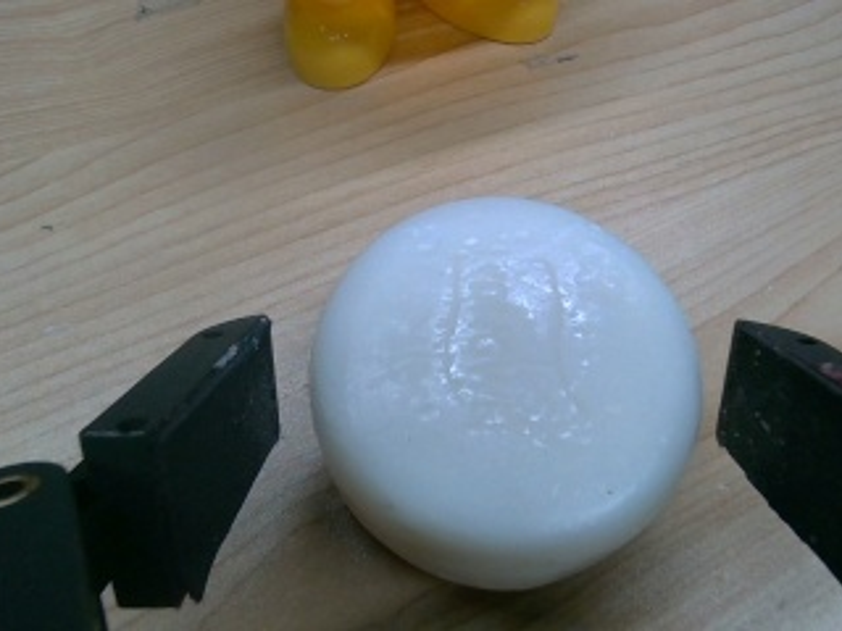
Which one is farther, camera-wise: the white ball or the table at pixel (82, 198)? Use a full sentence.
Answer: When the white ball and the table are compared by camera distance, the farther is the table.
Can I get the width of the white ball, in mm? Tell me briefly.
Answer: The white ball has a width of 61 millimeters.
